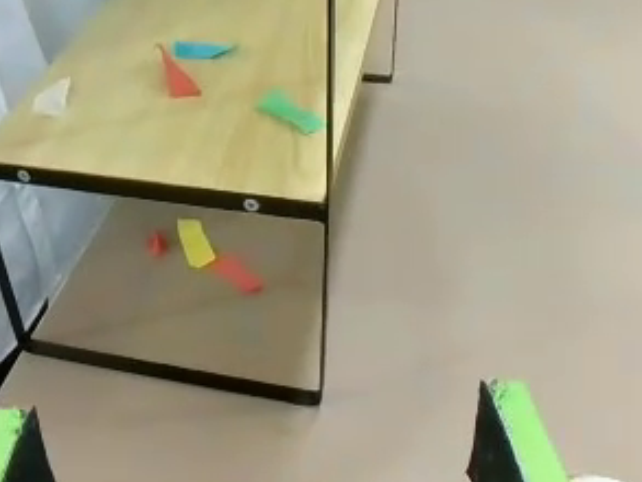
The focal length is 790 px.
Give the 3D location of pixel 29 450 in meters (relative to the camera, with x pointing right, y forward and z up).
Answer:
(-0.047, 0.123, -0.036)

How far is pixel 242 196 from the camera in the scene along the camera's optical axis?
39.2cm

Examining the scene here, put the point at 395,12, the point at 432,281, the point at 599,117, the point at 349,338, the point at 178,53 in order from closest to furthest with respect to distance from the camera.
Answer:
1. the point at 178,53
2. the point at 349,338
3. the point at 432,281
4. the point at 599,117
5. the point at 395,12

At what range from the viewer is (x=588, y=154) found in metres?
0.694

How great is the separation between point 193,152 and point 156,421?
17.5cm

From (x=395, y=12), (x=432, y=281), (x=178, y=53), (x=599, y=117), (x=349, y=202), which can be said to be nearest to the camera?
(x=178, y=53)

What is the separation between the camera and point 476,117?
73.5 centimetres

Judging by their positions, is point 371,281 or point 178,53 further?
point 371,281

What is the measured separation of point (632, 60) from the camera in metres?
0.833

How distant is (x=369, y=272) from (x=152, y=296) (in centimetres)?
15.7

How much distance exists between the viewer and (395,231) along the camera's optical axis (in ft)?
2.021

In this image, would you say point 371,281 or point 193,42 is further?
point 371,281

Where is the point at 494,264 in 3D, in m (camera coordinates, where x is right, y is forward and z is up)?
(0.130, 0.588, -0.018)

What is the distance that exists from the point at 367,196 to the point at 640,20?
0.501 meters

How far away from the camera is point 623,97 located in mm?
770

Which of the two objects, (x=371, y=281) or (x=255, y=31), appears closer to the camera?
(x=255, y=31)

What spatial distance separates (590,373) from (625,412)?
38mm

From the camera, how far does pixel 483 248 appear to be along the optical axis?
1.973 feet

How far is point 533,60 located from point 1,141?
23.22 inches

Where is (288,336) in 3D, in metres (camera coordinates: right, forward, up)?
(-0.021, 0.534, -0.064)

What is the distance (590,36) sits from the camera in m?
0.872

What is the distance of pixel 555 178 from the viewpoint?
0.669m

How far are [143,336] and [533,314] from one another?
0.272 m
